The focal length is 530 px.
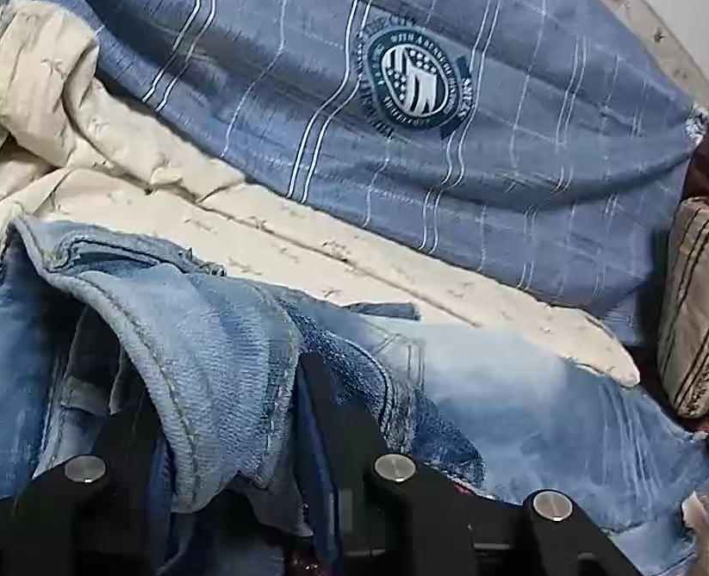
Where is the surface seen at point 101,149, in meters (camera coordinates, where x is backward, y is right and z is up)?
(-0.348, -0.185, 0.102)

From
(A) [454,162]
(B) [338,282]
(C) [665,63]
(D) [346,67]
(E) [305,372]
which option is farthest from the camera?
(C) [665,63]

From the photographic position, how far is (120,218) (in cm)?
32.7

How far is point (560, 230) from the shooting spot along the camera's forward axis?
67.2 centimetres

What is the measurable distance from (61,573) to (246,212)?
15.73 inches

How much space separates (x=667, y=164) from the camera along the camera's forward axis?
2.411 feet

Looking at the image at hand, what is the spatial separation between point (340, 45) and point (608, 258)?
0.495 m

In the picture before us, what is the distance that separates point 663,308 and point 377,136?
0.548 metres

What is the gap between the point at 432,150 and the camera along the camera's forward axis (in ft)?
1.876

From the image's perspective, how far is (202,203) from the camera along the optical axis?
409mm

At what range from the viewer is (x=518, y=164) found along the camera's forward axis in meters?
0.604

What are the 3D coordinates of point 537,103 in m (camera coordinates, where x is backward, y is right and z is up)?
(-0.622, 0.245, 0.225)

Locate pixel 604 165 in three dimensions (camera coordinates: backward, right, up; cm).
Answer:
(-66.0, 35.3, 15.4)

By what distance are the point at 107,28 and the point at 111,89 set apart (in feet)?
0.184

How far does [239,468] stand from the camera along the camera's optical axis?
0.314 ft

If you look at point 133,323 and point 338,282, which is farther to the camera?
point 338,282

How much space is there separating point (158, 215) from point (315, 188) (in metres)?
0.180

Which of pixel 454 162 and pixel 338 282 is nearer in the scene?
pixel 338 282

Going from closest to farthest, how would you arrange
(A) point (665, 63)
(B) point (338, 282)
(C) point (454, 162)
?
1. (B) point (338, 282)
2. (C) point (454, 162)
3. (A) point (665, 63)

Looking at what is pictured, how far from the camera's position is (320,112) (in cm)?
50.0

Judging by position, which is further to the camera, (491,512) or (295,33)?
(295,33)

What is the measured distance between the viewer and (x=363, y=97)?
500 millimetres

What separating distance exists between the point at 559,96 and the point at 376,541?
0.685m
